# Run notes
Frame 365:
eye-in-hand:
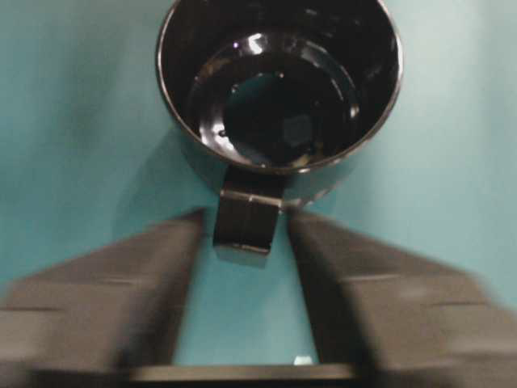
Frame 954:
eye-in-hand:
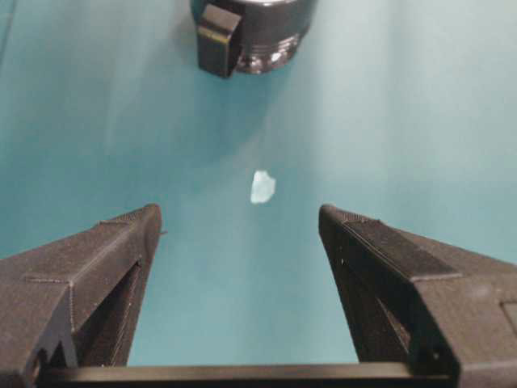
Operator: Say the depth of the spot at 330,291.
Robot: Estimated at 258 mm.
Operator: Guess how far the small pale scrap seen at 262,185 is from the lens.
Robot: I'd estimate 275 mm.
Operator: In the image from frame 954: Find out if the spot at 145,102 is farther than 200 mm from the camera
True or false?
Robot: true
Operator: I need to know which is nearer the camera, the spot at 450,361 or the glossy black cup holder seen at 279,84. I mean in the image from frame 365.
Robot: Closer: the spot at 450,361
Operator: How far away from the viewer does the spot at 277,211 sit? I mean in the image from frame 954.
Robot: That's 270 mm.
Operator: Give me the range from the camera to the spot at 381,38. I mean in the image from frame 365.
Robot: About 152 mm.
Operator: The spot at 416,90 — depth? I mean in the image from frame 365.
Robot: I'd estimate 212 mm.
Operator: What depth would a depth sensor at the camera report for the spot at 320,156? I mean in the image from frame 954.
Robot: Roughly 283 mm from the viewpoint.
